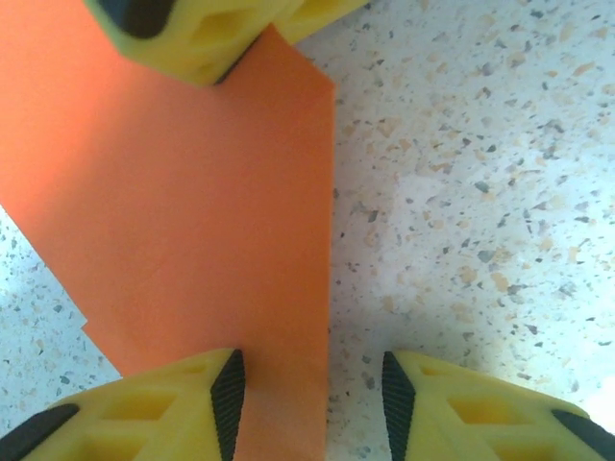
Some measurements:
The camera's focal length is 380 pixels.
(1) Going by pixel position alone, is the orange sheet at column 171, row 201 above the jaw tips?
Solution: Yes.
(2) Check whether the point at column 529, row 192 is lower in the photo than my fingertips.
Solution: No.
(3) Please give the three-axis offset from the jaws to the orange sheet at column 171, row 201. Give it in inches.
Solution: Left: 1.4 inches / up: 1.4 inches / forward: 0.8 inches.
